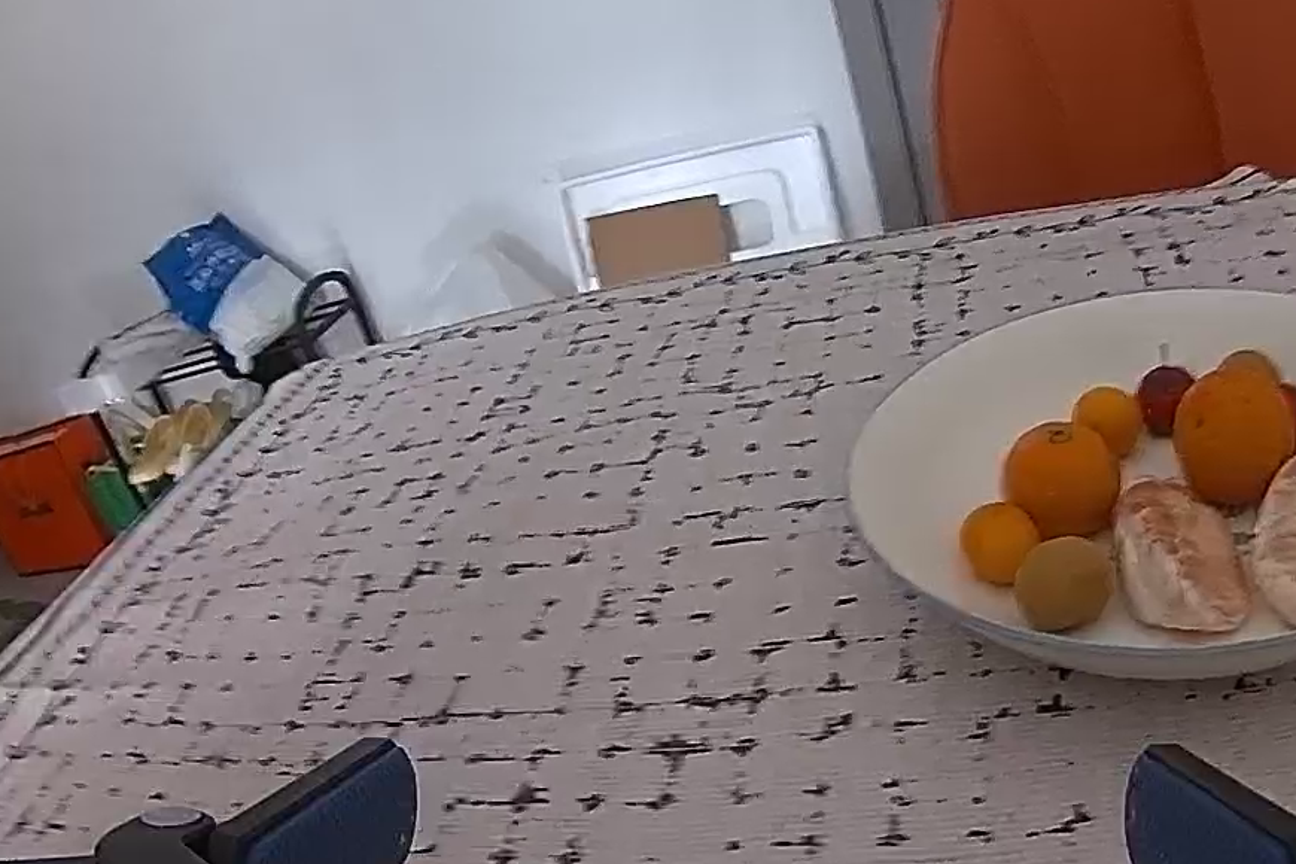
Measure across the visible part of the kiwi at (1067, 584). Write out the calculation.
Physical size ~ 3.0 cm
Endpoints: (1014, 600), (1116, 570)
Size in pixels = sqrt((1116 - 1014)**2 + (600 - 570)**2) = 106 px
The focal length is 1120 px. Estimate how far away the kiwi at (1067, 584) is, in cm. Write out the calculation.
Depth = focal length * physical size / size in pixels = 1120 * 3.0 / 106 = 31.7 cm
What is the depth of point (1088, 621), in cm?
29.7
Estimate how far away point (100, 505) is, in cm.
214.2
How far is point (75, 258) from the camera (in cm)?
207.1
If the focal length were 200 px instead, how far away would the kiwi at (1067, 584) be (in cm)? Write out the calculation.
Depth = focal length * physical size / size in pixels = 200 * 3.0 / 106 = 5.7 cm
